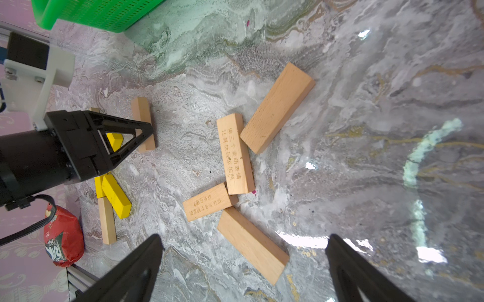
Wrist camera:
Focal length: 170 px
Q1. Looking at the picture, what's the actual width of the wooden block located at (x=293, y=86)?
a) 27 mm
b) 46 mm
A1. a

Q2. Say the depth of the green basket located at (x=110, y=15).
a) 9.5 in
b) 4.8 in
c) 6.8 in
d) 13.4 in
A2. a

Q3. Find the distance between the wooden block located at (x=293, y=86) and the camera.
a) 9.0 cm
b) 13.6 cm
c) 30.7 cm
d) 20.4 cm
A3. b

